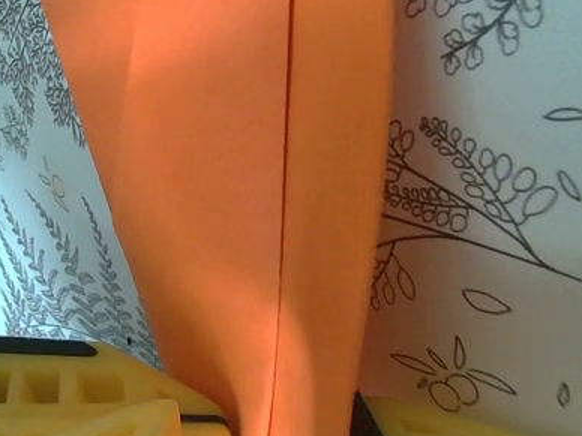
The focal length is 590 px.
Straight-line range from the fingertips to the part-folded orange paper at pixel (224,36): 6.2 cm.
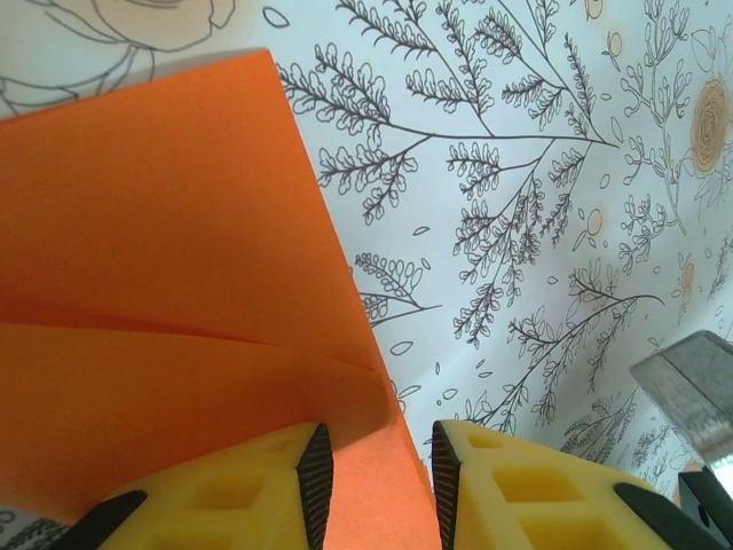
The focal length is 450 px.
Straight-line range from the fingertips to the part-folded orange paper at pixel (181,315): 4.8 cm.
